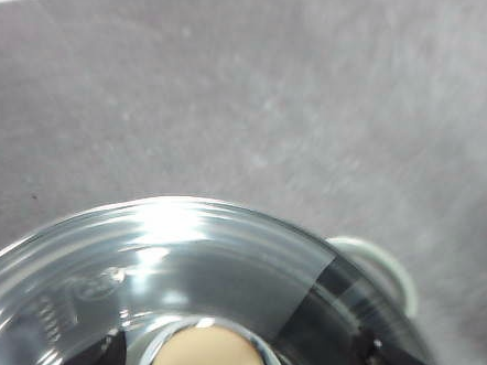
Prompt: Report fingertip-to-lid at (x=238, y=310) range. [cm]
Response: approx. 15.7 cm

